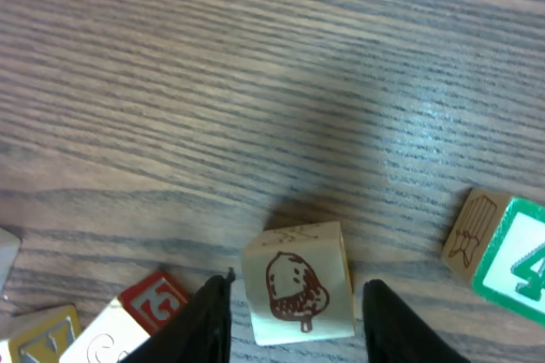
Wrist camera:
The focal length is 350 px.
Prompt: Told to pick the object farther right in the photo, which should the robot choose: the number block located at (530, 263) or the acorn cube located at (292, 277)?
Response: the number block

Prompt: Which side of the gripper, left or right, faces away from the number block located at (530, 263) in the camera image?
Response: left

